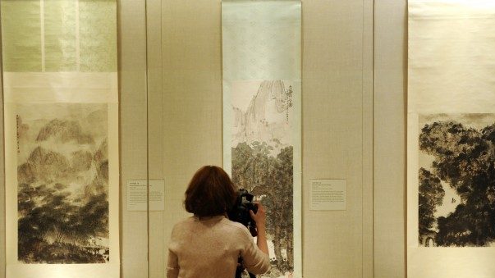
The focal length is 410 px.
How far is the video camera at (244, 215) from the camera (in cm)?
205.1
